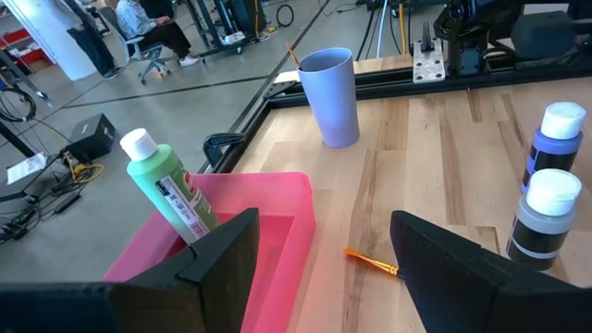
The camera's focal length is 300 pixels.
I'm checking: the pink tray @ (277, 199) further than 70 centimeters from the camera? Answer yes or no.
no
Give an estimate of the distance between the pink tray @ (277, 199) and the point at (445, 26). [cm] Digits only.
36
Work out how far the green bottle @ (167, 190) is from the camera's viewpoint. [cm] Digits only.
31
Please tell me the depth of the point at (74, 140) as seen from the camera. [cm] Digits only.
267
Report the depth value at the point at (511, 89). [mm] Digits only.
457
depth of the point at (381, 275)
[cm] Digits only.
29
